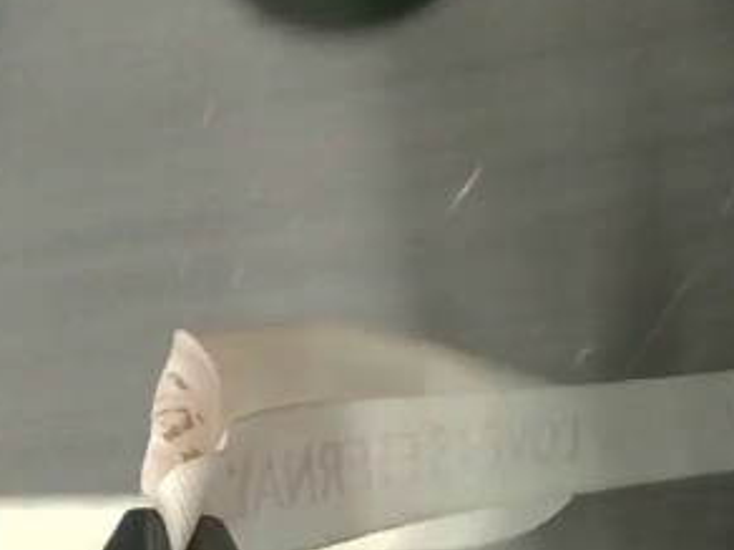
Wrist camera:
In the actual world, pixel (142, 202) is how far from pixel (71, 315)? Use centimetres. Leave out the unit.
5.2

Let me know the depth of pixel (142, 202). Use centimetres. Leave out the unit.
41.9

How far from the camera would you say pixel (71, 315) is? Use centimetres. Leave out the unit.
41.5

